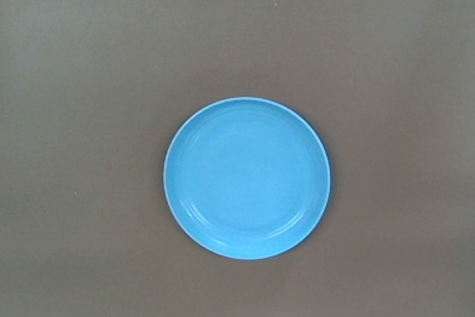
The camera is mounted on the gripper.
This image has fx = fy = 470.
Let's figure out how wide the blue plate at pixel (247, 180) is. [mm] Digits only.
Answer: 199
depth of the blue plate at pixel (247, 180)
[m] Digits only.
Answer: 0.575
